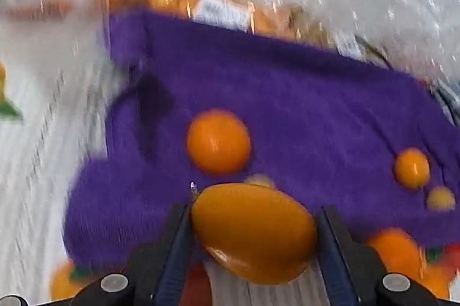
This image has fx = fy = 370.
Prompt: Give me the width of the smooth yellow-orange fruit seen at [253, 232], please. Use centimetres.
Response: Roughly 4.2 cm

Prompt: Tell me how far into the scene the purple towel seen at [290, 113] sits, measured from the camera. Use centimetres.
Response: Roughly 31.9 cm

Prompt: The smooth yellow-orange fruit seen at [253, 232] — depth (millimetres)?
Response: Roughly 107 mm

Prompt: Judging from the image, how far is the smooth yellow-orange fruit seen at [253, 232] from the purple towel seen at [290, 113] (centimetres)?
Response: Roughly 21.8 cm

